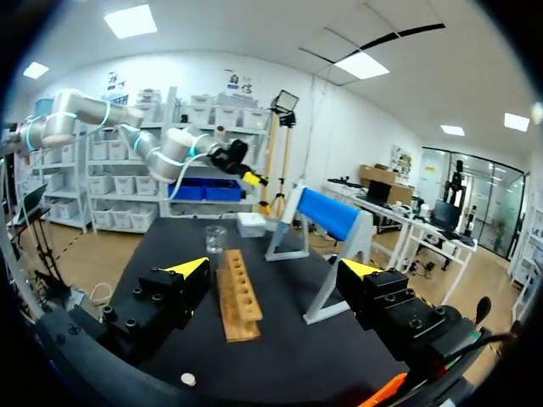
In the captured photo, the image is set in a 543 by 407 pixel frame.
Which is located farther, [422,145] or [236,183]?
[422,145]

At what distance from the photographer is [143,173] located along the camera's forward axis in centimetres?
196.3

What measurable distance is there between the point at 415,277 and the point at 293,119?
8.270 feet

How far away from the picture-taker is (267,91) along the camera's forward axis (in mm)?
2322

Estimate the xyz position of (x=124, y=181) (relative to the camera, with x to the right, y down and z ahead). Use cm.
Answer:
(-176.4, -19.4, 153.9)

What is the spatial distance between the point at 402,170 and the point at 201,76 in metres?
4.932

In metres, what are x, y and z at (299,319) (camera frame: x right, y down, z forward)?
(0.058, 0.282, 0.347)

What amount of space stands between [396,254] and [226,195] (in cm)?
196.4

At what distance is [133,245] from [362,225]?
2227 millimetres

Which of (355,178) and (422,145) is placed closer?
(355,178)

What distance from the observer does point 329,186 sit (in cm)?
254.4

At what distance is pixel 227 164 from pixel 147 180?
5.805 feet

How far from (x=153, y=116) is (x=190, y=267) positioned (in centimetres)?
219.9

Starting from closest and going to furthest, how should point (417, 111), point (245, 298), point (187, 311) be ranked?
point (187, 311) < point (245, 298) < point (417, 111)

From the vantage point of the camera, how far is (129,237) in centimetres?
164.3

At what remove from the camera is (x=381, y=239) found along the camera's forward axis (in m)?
2.697

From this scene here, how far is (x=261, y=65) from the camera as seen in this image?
85.40 inches

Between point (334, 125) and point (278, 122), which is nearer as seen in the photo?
point (278, 122)

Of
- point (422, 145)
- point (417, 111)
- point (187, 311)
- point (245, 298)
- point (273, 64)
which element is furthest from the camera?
point (422, 145)

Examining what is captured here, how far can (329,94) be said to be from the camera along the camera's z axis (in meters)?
2.673

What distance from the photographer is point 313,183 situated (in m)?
2.978

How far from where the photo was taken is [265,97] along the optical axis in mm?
2340

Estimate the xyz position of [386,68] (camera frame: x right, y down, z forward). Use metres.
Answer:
(1.539, -1.799, 1.611)
